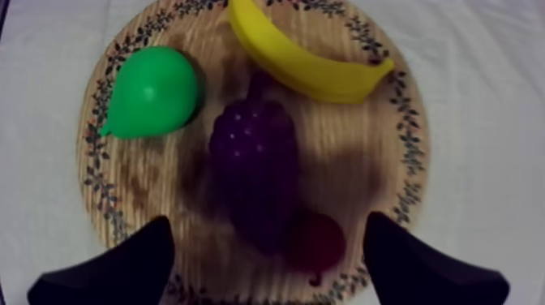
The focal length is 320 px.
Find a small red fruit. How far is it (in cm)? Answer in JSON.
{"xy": [316, 241], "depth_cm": 21.5}
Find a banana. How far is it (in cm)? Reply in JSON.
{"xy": [308, 60], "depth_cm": 22.4}
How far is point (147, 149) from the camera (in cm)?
24.2
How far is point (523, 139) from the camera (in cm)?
27.8
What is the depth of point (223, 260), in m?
0.25
